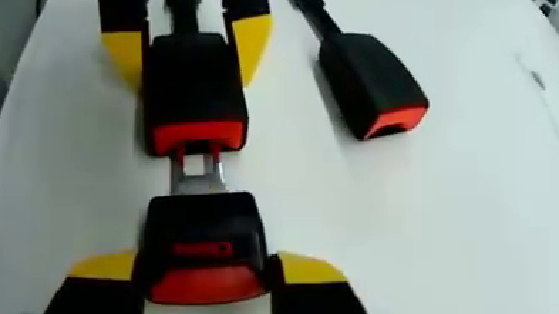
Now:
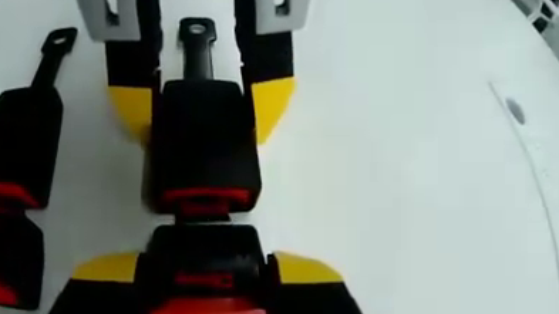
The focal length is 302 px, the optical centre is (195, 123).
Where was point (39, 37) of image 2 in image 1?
out of view
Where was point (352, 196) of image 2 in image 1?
[452, 132]
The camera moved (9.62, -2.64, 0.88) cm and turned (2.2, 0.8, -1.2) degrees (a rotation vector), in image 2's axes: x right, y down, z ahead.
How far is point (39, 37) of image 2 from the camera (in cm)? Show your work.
In image 1: out of view, so can't triangulate
Depth ≈ 23.7 cm
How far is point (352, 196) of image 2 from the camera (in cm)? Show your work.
In image 1: (452, 132)
Lens distortion: too large to triangulate
Depth ≈ 15.7 cm
